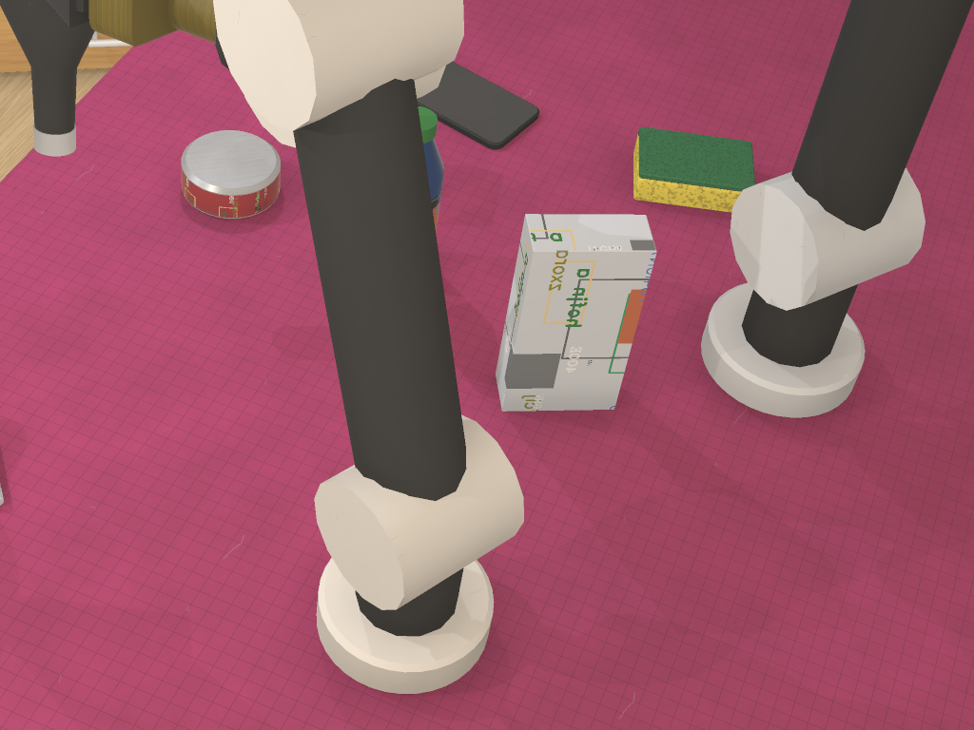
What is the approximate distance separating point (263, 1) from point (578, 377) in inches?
20.31

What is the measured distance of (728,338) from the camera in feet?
4.397

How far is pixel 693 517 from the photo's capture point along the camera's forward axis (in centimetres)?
125.3

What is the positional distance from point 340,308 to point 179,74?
0.666 metres

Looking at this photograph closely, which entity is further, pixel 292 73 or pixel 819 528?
pixel 819 528

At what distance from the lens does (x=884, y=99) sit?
1.132m

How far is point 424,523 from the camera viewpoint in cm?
101.1

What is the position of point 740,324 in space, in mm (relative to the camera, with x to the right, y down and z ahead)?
(208, -33, 1353)

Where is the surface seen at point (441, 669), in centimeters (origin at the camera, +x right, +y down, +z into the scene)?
(-3.0, 20.4, 110.0)

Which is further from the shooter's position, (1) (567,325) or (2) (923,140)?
(2) (923,140)

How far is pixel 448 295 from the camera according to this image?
1385mm

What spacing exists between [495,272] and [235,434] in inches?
11.28

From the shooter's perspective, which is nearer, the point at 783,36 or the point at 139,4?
the point at 139,4

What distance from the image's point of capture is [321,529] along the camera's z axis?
1070mm

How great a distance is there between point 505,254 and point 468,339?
0.366 feet

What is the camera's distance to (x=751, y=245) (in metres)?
1.266

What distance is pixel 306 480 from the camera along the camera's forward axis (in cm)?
123.1
